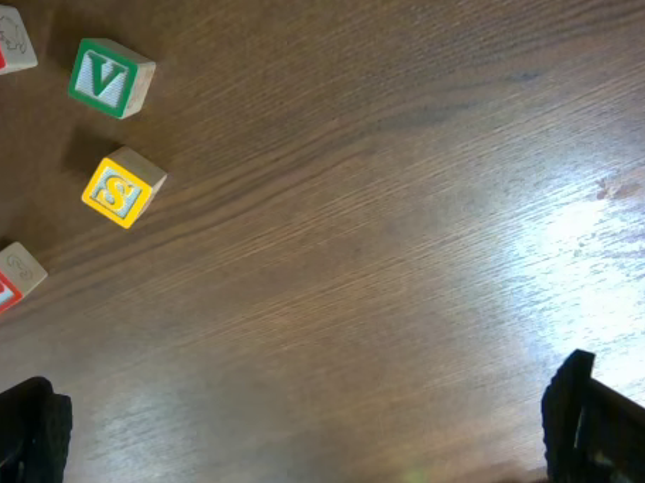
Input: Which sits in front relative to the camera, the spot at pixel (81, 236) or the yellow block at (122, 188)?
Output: yellow block at (122, 188)
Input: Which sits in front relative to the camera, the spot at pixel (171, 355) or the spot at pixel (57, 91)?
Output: spot at pixel (57, 91)
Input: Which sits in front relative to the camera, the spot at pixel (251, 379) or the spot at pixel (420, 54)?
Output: spot at pixel (420, 54)
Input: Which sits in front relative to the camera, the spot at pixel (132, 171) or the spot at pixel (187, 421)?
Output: spot at pixel (132, 171)
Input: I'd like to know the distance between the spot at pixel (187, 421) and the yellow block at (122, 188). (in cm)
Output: 20.2
